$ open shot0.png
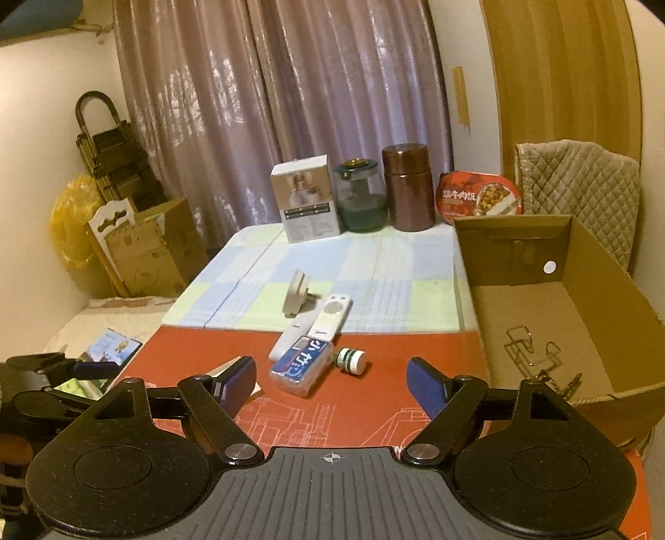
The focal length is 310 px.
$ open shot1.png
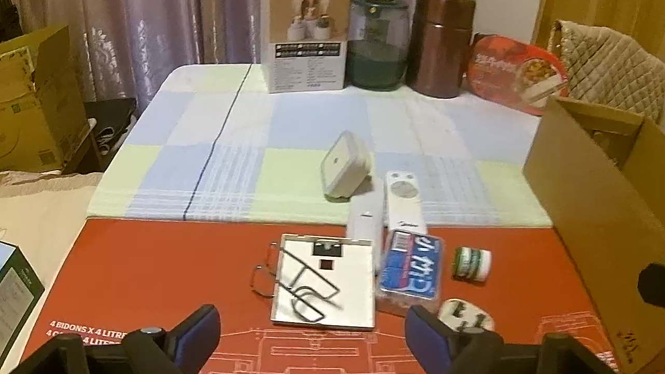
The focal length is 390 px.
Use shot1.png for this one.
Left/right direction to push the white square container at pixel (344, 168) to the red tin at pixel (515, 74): right.
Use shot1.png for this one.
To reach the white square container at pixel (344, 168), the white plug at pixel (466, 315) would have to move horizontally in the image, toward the left.
